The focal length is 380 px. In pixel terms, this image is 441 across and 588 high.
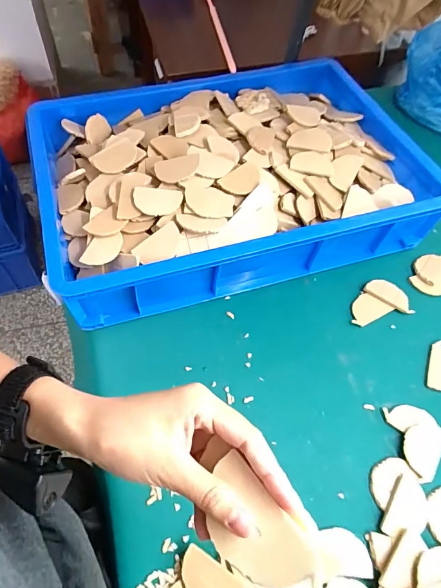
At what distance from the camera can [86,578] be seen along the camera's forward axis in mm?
311

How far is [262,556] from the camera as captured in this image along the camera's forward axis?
21.0 centimetres

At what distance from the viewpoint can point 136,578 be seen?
411 millimetres

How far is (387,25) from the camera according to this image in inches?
22.38

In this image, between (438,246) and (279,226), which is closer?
(279,226)

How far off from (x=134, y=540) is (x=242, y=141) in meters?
0.606

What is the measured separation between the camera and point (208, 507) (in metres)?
0.211

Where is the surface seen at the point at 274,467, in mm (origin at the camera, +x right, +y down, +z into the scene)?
(29, 97, 216)

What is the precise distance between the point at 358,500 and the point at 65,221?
539 mm

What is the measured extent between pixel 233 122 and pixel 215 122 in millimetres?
31

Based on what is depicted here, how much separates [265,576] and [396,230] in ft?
1.957

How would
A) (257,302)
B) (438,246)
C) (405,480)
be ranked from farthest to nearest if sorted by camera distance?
(438,246) > (257,302) > (405,480)

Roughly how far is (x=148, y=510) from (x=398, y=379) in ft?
1.245

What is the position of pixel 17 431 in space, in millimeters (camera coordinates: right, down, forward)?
(-134, 91, 242)

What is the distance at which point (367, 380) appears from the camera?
560 mm

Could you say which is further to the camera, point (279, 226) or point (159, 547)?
point (279, 226)

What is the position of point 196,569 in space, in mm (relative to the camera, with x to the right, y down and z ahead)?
(-27, 296, 412)

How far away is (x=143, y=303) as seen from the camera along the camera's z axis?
567 millimetres

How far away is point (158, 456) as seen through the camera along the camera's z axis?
21.7 centimetres

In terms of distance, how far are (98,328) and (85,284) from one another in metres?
0.111

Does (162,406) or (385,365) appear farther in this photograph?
(385,365)

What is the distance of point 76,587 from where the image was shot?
11.90 inches

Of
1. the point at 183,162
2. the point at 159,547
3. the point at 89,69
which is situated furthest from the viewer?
the point at 89,69
